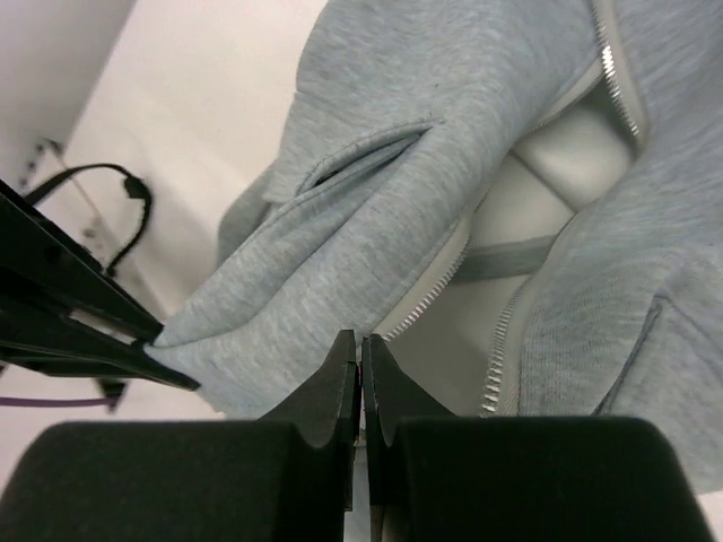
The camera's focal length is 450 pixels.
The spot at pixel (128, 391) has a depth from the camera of 45.3 cm.
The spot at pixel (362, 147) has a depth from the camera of 20.5 cm.
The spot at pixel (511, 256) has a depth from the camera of 26.5 cm.
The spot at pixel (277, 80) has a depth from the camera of 40.1 cm.
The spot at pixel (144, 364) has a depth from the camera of 19.4 cm.
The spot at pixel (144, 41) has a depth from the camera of 54.0 cm.
